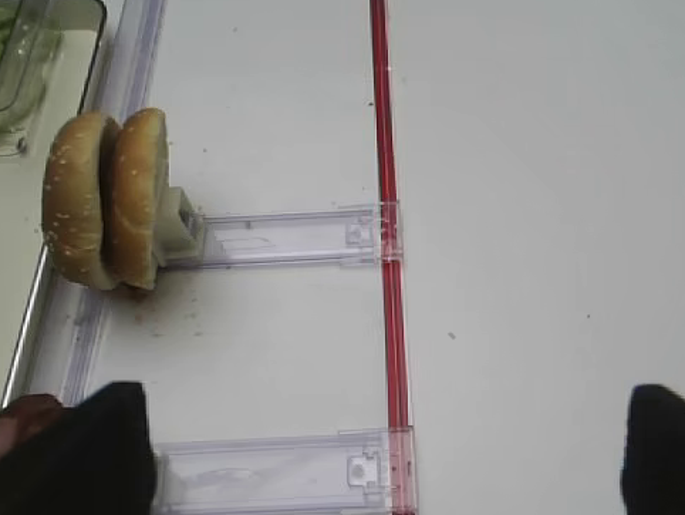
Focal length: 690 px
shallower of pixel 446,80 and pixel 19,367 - pixel 19,367
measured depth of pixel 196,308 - 38.6cm
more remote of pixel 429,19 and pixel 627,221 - pixel 429,19
